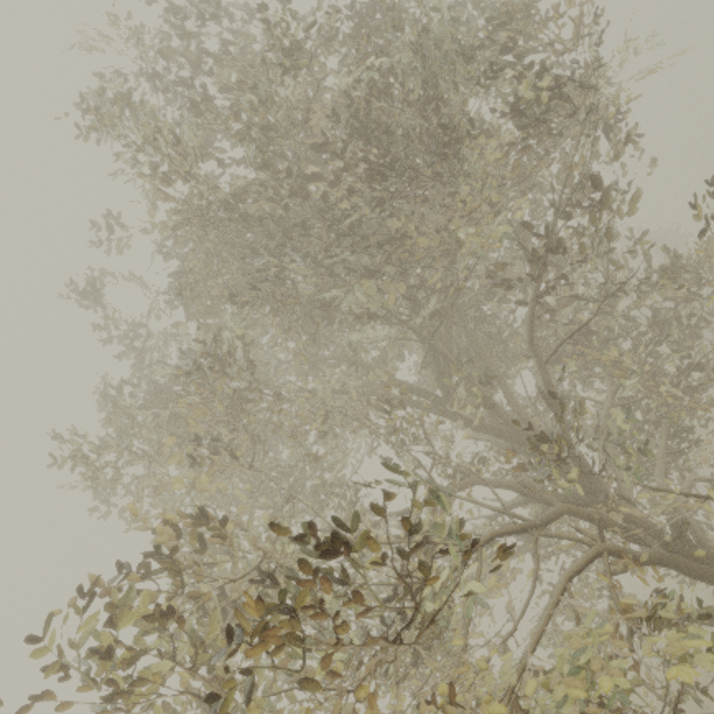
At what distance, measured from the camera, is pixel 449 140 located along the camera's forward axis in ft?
17.6

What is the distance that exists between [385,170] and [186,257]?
362 cm

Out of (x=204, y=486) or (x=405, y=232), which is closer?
(x=204, y=486)

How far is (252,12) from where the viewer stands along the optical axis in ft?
20.4

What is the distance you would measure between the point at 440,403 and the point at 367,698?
18.2ft

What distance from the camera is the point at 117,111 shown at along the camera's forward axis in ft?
18.5

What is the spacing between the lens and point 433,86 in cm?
558

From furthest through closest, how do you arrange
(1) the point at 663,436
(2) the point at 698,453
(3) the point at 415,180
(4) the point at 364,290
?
1. (2) the point at 698,453
2. (1) the point at 663,436
3. (4) the point at 364,290
4. (3) the point at 415,180

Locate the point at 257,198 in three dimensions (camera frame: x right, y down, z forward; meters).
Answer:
(-1.29, -2.09, 6.84)

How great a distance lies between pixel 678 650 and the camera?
363 centimetres

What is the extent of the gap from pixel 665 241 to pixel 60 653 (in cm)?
3338

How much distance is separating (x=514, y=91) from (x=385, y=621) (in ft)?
15.8

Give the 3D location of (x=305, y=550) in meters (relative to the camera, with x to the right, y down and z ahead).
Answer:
(-0.32, 1.18, 3.28)

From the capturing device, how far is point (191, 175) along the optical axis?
5.93 metres

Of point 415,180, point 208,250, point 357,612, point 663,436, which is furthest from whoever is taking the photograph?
point 663,436

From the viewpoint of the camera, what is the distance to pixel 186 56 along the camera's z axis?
597cm

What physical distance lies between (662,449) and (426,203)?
577cm

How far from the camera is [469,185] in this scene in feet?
17.8

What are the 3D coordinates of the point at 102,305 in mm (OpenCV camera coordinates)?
(-4026, -840, 8399)

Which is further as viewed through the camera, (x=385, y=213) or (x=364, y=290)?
(x=364, y=290)

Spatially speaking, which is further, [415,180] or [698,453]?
[698,453]

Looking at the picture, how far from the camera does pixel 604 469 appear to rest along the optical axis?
18.4ft

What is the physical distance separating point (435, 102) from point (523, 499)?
5.97m
